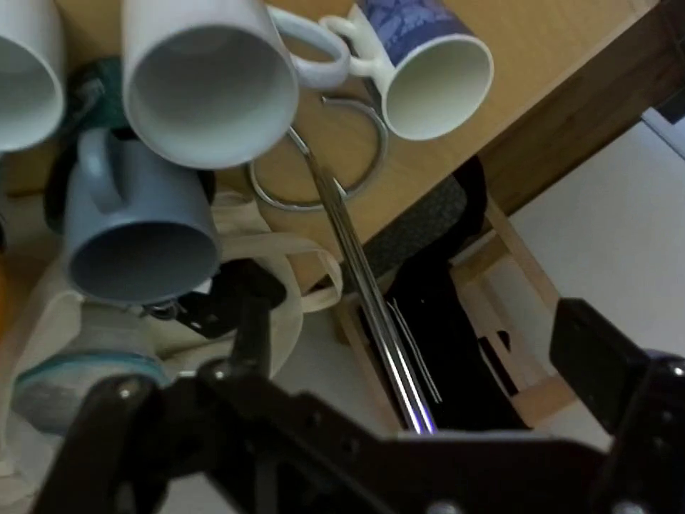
Prompt: Estimate how far from the lens pixel [238, 378] is. Answer in cm.
Response: Approx. 11cm.

Prompt: what is distance of pixel [53, 453] to the camera
Answer in cm.
Response: Approx. 53cm.

Prompt: Which is closer to where the photo was taken from, pixel [385, 461] or pixel [94, 263]?
Response: Pixel [385, 461].

Prompt: From the camera, how far is pixel [529, 396]? Answer in cm.
Response: Approx. 109cm.

Prompt: From where this photo was taken, how far away is pixel [564, 172]? Answer in cm.
Response: Approx. 191cm.

Prompt: Give the depth of pixel [379, 330] relative to the camera. Answer in cm.
Response: Approx. 37cm.

